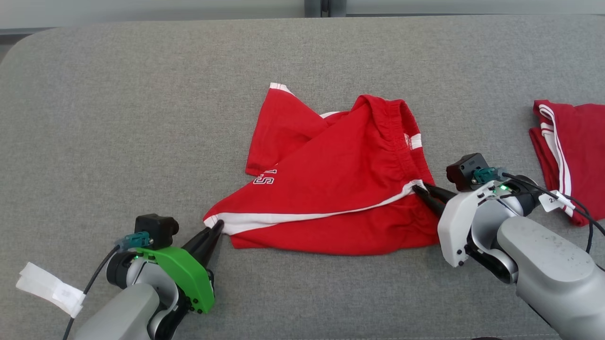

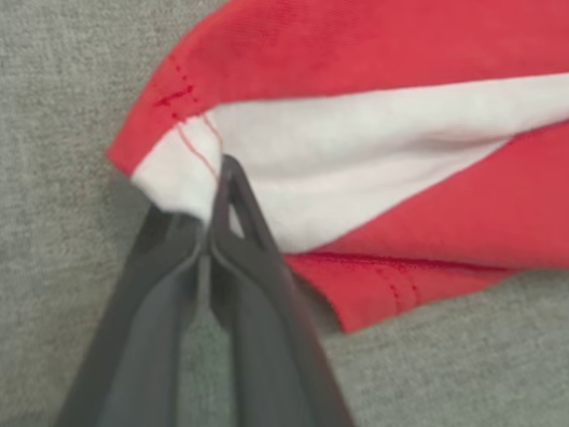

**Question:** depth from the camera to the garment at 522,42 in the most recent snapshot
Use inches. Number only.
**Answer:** 5.3

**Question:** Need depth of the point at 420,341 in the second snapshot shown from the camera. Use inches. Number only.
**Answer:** 4.9

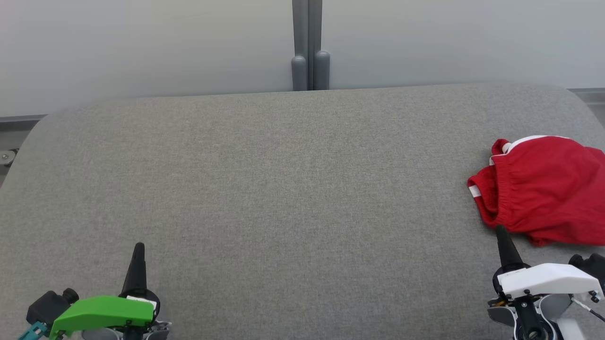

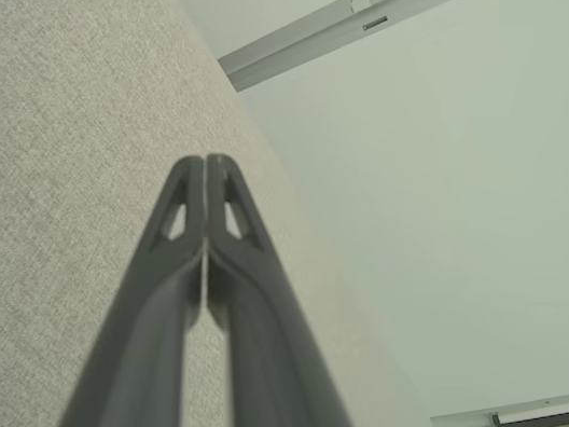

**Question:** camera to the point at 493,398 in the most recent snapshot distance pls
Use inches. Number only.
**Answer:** 51.5

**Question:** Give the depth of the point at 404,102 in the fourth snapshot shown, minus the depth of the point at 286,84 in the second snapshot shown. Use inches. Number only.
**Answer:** 28.3

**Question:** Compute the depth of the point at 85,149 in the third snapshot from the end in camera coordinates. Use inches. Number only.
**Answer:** 3.9

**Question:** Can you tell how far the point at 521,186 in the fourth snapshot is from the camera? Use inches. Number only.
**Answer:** 36.1

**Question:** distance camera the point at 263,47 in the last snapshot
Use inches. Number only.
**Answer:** 30.3

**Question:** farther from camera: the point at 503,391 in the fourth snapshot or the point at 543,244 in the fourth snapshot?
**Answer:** point at 503,391 in the fourth snapshot

